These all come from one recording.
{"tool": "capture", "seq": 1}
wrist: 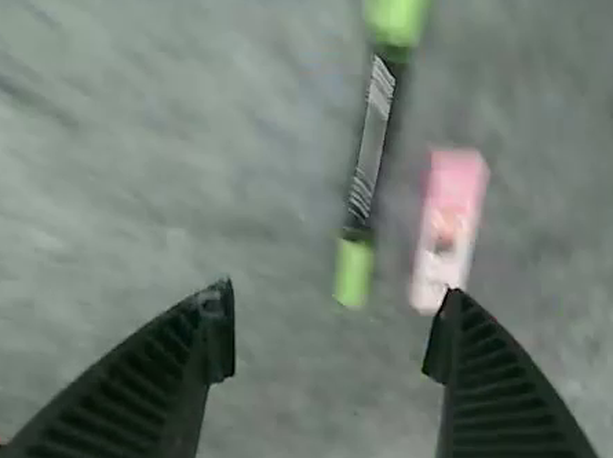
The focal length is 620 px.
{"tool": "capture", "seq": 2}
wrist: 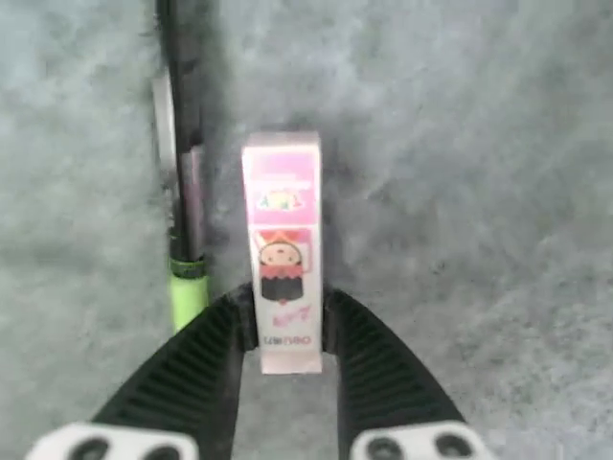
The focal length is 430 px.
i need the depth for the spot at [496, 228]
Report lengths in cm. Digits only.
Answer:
11.3
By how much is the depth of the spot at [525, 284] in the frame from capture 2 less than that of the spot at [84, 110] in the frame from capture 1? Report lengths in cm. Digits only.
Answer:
8.9
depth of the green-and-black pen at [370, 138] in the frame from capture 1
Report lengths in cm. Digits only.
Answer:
21.9
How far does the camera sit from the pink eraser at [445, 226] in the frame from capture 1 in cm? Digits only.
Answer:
21.6
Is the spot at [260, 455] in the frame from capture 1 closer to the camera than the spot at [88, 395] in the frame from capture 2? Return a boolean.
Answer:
false
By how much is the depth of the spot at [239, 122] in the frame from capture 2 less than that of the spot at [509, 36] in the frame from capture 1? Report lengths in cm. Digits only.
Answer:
10.6
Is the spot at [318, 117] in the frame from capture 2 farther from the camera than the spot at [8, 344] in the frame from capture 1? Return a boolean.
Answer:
false
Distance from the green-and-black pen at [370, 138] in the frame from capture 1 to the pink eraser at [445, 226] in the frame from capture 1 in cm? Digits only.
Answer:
4.0
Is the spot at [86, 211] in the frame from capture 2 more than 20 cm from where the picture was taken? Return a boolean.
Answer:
false
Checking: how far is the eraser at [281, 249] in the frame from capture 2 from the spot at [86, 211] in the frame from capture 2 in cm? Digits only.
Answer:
5.5
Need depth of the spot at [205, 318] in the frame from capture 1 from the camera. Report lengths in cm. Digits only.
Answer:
11.7
